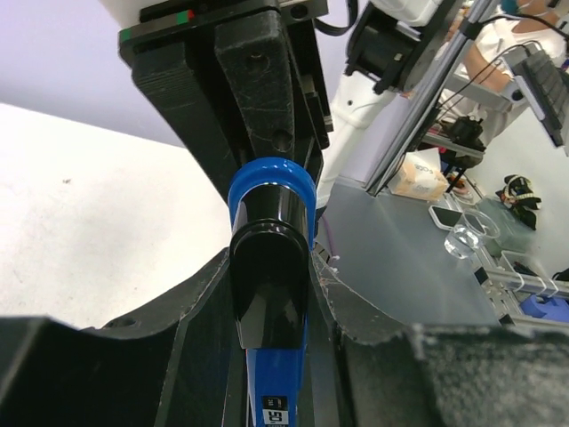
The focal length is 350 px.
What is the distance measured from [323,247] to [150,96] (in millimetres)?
580

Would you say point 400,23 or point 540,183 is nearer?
point 400,23

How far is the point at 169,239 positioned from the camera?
0.584 m

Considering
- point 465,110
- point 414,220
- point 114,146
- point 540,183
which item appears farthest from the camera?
point 540,183

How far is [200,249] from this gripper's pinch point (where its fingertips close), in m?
0.463

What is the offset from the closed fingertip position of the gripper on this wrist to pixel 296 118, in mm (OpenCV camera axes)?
(11, -63, 13)

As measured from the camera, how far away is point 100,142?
27.49 inches

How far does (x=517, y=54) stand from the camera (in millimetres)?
575

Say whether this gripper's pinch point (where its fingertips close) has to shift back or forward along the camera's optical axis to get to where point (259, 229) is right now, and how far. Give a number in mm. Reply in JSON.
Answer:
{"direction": "back", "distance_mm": 31}

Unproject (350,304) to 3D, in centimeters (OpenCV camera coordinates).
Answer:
(1.7, 2.2, 8.6)

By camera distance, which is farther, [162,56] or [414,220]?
[414,220]

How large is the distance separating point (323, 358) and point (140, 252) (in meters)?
0.538

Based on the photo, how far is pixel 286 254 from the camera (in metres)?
0.121

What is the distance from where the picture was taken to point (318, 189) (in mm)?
495

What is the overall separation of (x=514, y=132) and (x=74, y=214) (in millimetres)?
2988

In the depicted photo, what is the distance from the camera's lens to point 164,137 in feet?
2.598

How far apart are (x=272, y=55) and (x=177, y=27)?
0.111 ft

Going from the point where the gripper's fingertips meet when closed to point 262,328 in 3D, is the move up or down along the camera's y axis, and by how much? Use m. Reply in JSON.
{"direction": "down", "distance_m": 0.026}

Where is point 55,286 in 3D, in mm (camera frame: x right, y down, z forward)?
(-307, 94, 468)

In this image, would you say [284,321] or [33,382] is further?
[284,321]

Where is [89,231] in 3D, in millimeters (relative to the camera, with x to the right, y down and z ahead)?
(-304, 22, 546)

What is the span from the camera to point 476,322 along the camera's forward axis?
0.676 metres

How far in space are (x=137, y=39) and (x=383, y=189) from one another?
83.8cm

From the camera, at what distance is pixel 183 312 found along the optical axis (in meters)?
0.080

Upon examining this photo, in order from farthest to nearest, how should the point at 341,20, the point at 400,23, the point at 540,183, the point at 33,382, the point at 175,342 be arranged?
the point at 540,183
the point at 341,20
the point at 400,23
the point at 175,342
the point at 33,382

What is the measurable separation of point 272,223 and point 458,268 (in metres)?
0.778

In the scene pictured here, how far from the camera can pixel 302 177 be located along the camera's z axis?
5.53 inches
